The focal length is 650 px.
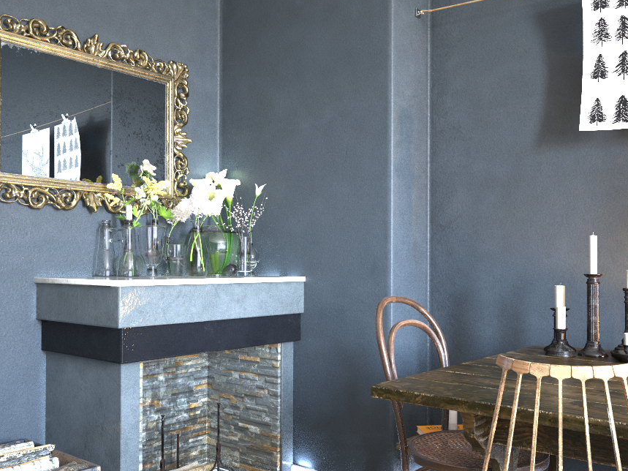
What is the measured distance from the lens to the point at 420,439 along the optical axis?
2.15 metres

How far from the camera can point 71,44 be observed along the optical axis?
2.80 metres

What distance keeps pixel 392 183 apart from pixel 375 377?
83 centimetres

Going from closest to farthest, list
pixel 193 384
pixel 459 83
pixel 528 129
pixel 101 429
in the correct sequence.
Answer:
pixel 101 429 → pixel 528 129 → pixel 459 83 → pixel 193 384

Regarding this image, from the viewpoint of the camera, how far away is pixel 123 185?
300 centimetres

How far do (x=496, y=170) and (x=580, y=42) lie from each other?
587mm

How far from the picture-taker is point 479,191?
2809 mm

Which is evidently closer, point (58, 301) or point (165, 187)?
point (58, 301)

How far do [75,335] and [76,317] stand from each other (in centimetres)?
9

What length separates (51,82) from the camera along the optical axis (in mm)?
2759

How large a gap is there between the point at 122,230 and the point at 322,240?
0.88 metres

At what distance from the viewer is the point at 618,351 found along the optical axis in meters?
2.07

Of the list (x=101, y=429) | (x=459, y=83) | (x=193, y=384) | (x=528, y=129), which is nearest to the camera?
(x=101, y=429)

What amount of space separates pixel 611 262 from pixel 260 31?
1991 mm

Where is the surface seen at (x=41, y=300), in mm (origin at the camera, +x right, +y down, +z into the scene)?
(-1115, 265, 2668)

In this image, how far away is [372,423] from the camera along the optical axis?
2765 millimetres

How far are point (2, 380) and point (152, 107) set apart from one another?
54.7 inches

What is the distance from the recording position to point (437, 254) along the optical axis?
9.61 feet

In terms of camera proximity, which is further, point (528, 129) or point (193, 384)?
point (193, 384)

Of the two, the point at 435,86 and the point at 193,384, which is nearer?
the point at 435,86

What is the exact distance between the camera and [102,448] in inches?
95.4

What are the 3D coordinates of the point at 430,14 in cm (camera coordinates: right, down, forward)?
(54, -101, 300)

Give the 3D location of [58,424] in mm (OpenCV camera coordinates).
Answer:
(-1043, 771, 2640)
